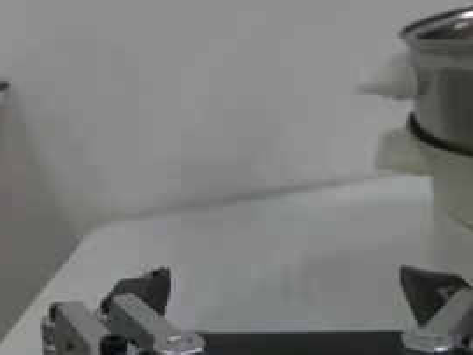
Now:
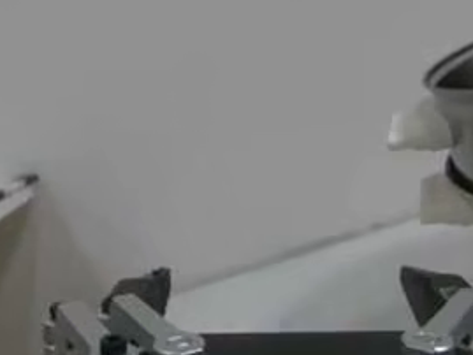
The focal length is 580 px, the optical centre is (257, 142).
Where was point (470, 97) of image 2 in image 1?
[442, 47]
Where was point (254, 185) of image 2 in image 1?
[221, 125]
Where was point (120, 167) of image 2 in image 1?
[92, 87]
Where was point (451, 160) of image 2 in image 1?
[412, 116]
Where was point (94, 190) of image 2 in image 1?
[62, 106]
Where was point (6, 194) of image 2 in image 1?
out of view
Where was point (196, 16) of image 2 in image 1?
out of view
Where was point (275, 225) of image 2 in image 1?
[236, 168]
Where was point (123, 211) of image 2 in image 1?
[89, 132]
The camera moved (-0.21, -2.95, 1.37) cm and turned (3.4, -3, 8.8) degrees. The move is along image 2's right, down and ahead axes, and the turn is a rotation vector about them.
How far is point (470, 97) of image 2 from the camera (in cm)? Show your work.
Match in image 1: (442, 47)
Lens distortion: small
Corrected for the turn = (442, 47) rotated by (-3.4, 3, -8.8) degrees = (460, 51)
Parallax in y = 51 - 97 = -46 px
Pixels from centre = 51 - 142 = -91 px
Depth = (focal length * move down - pixels from centre * move ahead) / parallax = (580 * (-2.95) - (-91) * 1.37) / (-46) = (-1711 - (-124.67)) / (-46) = -1586.33 / (-46) = 34.5 cm
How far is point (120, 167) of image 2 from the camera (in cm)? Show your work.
Match in image 1: (92, 87)
Lens distortion: small
Corrected for the turn = (92, 87) rotated by (-3.4, 3, -8.8) degrees = (121, 145)
Parallax in y = 145 - 167 = -22 px
Pixels from centre = 145 - 142 = 3 px
Depth = (focal length * move down - pixels from centre * move ahead) / parallax = (580 * (-2.95) - 3 * 1.37) / (-22) = (-1711 - 4.11) / (-22) = -1715.11 / (-22) = 78.0 cm
